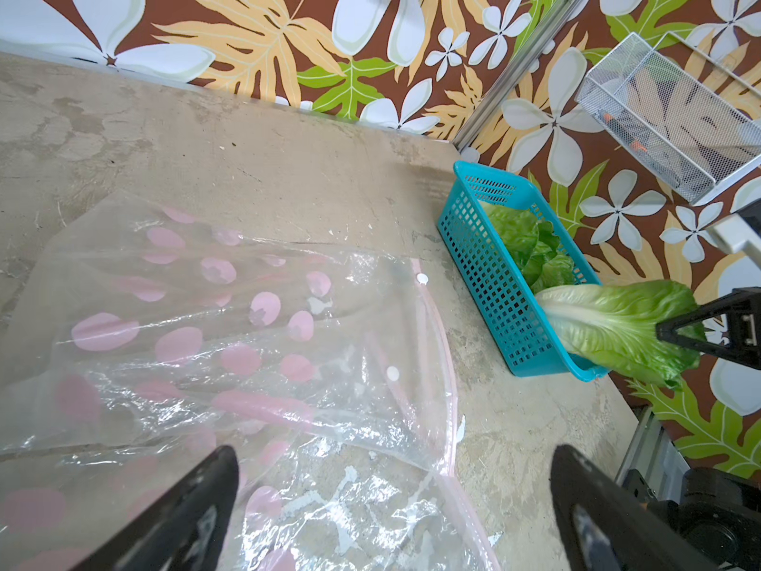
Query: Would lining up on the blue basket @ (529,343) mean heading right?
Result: Yes.
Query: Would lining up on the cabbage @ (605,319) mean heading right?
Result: Yes.
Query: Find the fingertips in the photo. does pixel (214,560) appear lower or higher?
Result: Lower.
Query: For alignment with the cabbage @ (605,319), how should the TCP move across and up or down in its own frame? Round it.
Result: Right 25cm, down 13cm.
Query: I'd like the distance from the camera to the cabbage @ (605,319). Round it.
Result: 39cm.
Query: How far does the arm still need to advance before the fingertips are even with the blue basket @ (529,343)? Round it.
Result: 29cm.
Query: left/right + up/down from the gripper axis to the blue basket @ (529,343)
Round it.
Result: Right 18cm, down 18cm.
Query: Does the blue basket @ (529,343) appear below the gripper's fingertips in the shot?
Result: No.
